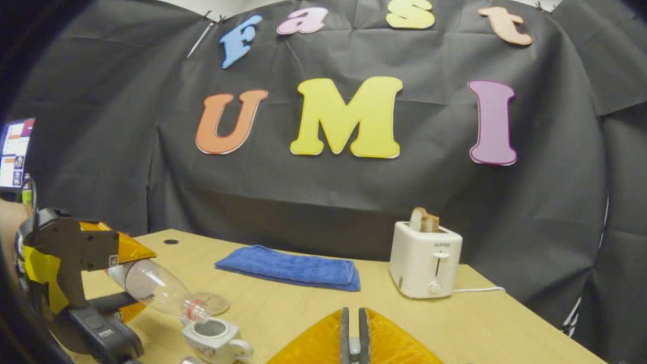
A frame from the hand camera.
depth reading for the white toaster at (x=425, y=261): 17.6 inches.
depth reading for the blue towel at (x=290, y=266): 23.9 inches.
depth reading for the teapot at (x=214, y=337): 7.9 inches.
depth reading for the point at (x=355, y=257): 29.4 inches.
depth reading for the wooden table at (x=476, y=333): 11.1 inches.
